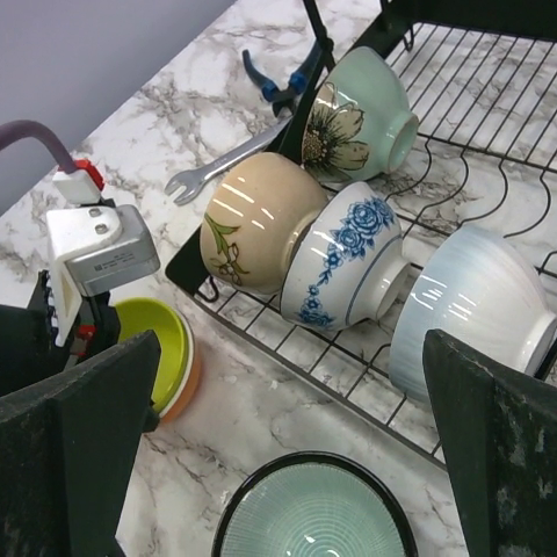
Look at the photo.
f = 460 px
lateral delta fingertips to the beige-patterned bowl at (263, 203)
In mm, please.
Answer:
left 23 mm
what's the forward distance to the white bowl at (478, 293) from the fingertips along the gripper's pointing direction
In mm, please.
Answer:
70 mm
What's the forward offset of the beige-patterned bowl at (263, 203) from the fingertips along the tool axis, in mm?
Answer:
171 mm
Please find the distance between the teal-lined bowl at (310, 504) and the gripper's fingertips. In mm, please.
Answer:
178 mm
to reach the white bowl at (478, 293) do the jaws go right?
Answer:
yes
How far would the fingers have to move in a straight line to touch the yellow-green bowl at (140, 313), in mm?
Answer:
273 mm
